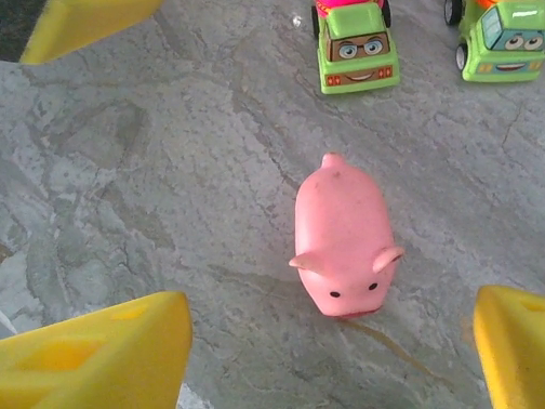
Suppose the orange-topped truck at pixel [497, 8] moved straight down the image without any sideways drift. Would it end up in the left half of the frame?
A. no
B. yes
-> A.
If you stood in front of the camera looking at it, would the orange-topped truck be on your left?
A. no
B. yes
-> B.
